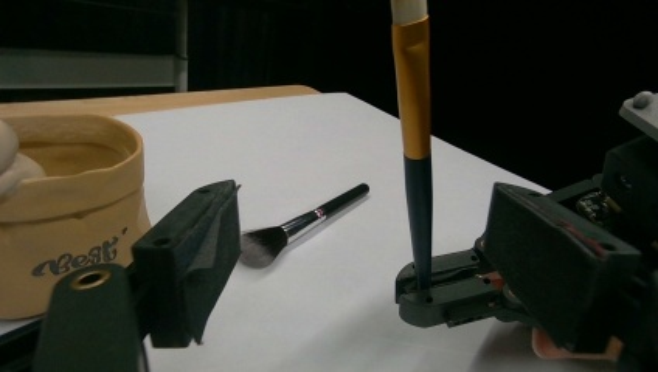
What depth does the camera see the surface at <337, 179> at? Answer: About 34.9 cm from the camera.
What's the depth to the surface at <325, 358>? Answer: Roughly 18.1 cm from the viewpoint.
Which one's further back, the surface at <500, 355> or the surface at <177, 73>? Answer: The surface at <177, 73> is the farther one.
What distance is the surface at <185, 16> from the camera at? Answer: It's 150.6 cm away.
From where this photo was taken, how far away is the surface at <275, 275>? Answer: I'd estimate 22.2 cm.
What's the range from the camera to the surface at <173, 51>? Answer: 159.9 cm, roughly.
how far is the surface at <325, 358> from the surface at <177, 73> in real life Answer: 174.9 cm
